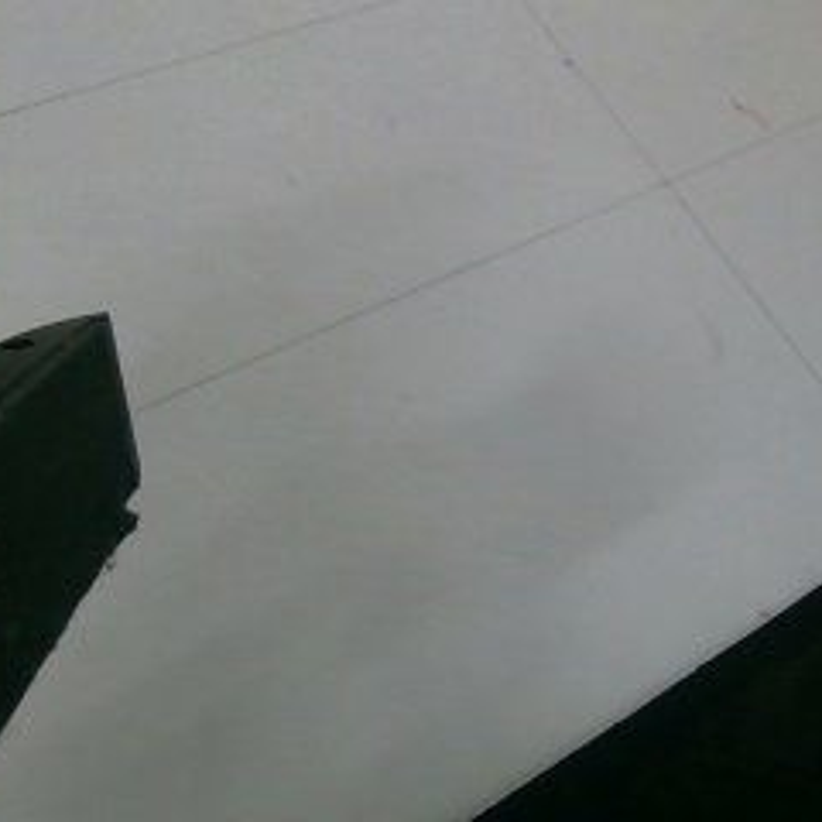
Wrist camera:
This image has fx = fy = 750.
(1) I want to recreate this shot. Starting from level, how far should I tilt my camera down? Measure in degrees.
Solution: ~67 degrees
